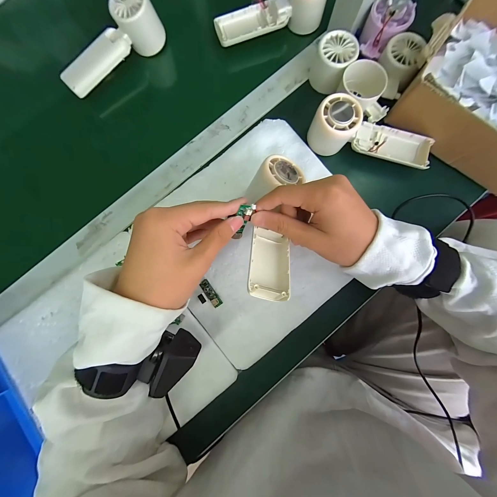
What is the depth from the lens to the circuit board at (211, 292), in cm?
28.6
